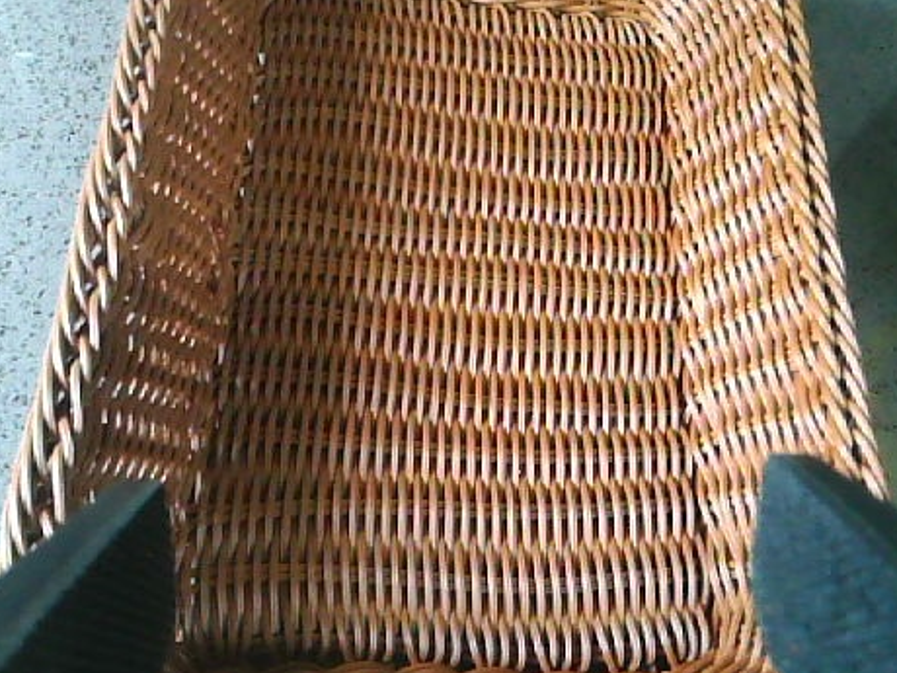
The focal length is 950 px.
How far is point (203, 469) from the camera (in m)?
0.310
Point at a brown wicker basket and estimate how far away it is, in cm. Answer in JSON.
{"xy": [455, 303], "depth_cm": 35.1}
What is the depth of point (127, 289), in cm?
28.7
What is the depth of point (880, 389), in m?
0.376
